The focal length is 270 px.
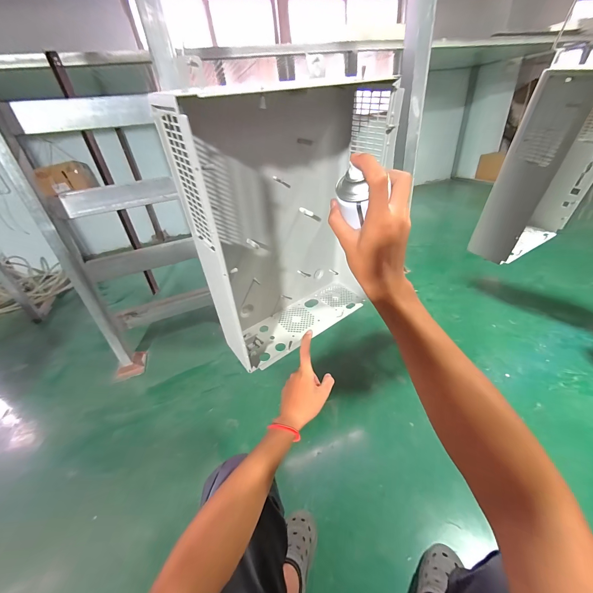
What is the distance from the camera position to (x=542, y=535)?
0.693 ft

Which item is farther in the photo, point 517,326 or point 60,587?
point 517,326

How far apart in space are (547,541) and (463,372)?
134 mm

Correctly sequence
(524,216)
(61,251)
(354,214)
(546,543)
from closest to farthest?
(546,543)
(354,214)
(524,216)
(61,251)

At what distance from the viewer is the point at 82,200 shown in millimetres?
1156

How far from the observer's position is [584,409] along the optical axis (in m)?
0.962

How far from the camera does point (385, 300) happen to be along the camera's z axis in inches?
13.01

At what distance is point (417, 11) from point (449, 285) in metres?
1.449

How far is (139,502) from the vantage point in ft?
2.971

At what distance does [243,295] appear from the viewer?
533 mm

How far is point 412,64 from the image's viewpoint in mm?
1388

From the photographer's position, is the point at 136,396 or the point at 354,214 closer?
the point at 354,214

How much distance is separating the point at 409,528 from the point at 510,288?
5.469 feet

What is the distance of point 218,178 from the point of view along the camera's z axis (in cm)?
39.3

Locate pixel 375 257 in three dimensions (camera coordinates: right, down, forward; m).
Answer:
(0.095, -0.047, 0.319)

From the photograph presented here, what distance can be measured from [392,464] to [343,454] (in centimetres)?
17.0

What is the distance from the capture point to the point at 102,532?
0.859 metres

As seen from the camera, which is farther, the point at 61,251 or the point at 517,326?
the point at 517,326

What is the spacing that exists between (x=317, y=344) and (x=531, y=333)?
1059 millimetres

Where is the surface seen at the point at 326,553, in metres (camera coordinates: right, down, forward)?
(0.084, 0.730, 0.757)

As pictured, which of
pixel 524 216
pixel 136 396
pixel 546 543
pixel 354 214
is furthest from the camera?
pixel 136 396

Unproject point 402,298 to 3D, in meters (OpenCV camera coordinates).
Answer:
(0.129, 0.003, 0.326)

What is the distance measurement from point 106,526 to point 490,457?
1175 mm
